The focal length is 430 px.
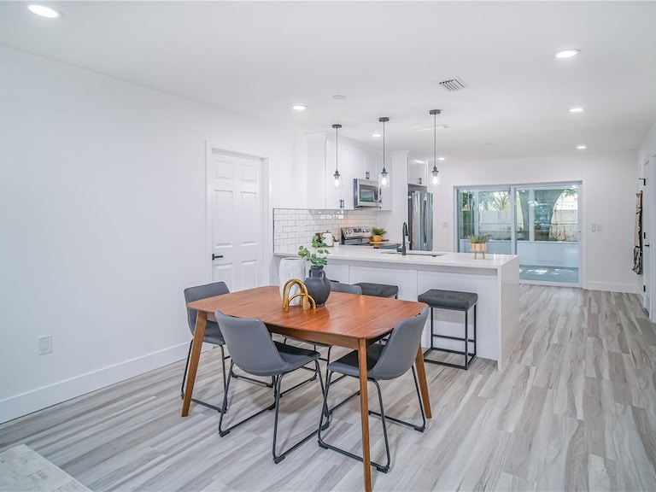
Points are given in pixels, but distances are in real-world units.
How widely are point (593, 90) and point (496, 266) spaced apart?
1.75 meters

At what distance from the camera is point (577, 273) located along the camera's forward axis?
7867mm

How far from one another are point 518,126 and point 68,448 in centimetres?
531

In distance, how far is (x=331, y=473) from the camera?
7.28 feet

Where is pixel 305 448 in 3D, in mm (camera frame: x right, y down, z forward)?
(-130, 1151, 2465)

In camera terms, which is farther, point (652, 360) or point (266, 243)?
point (266, 243)

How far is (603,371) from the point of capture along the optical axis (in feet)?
11.9

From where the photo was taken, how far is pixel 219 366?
382cm

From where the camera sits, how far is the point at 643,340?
178 inches

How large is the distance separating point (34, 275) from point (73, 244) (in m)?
0.34

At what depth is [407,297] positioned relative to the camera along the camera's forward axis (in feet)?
14.4

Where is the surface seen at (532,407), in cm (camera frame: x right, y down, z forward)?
(139, 110, 296)

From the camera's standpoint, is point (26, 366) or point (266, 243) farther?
point (266, 243)

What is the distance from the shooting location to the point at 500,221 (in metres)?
8.45

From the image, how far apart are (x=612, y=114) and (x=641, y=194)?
2003 mm

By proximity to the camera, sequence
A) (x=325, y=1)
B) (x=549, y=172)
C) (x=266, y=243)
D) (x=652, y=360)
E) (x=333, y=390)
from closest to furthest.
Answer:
(x=325, y=1), (x=333, y=390), (x=652, y=360), (x=266, y=243), (x=549, y=172)

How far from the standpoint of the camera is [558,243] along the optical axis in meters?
7.94

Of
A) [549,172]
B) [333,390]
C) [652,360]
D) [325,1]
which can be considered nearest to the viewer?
[325,1]

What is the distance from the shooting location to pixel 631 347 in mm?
4303

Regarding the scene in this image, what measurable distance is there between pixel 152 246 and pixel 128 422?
1495mm

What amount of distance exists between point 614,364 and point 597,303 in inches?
117

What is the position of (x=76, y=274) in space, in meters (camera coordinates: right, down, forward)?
(-1.87, 0.21, 3.19)

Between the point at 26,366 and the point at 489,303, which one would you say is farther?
the point at 489,303
